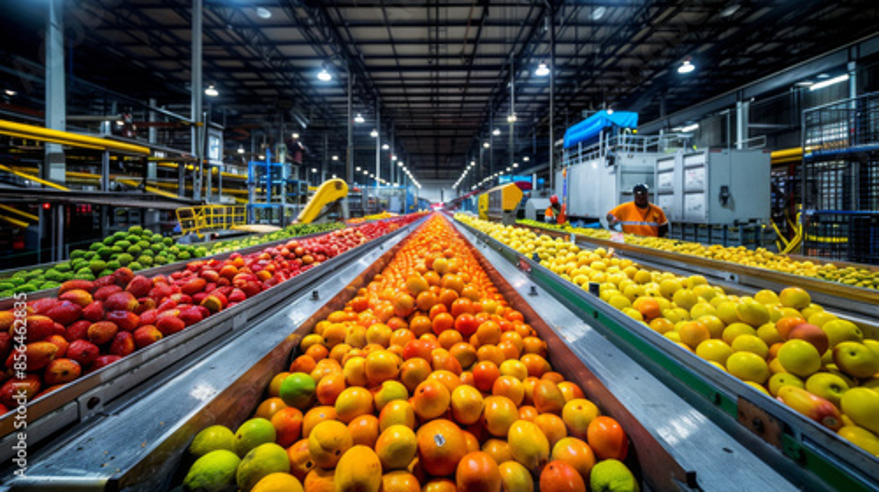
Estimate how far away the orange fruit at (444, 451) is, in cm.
101.8
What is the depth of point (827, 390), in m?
0.990
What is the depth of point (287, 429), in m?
1.189
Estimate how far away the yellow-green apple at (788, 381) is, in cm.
105.2
